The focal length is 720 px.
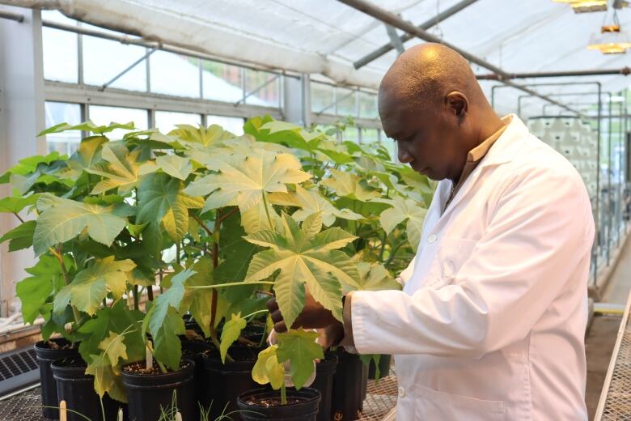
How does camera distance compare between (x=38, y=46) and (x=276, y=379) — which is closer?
(x=276, y=379)

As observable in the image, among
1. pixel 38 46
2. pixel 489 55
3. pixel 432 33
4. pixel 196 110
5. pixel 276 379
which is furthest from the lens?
pixel 489 55

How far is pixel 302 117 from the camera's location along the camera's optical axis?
714 centimetres

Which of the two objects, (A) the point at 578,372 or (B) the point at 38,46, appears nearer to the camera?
(A) the point at 578,372

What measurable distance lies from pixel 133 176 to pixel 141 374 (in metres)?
0.49

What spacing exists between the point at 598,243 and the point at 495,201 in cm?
807

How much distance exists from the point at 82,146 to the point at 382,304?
1.12 m

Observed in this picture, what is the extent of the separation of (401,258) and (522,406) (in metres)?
0.96

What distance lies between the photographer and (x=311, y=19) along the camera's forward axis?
215 inches

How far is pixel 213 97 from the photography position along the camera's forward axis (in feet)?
19.5

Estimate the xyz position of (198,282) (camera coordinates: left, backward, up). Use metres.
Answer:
(0.27, -1.68, -0.17)

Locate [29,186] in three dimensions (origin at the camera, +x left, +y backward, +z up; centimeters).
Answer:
(77, -194, 6)

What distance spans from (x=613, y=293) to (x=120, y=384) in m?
7.08

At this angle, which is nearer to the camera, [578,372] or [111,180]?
[578,372]

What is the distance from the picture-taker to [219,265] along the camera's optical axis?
1675 mm

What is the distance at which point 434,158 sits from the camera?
126cm

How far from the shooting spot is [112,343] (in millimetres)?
1671

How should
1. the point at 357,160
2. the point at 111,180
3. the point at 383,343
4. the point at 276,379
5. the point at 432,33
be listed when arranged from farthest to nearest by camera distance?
the point at 432,33, the point at 357,160, the point at 111,180, the point at 276,379, the point at 383,343

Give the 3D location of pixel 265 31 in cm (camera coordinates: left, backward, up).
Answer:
(36, -519, 129)

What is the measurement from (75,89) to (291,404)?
3.38 metres

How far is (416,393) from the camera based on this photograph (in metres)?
1.33

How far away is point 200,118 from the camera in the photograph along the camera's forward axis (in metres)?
5.79

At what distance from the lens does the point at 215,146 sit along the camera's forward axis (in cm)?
199
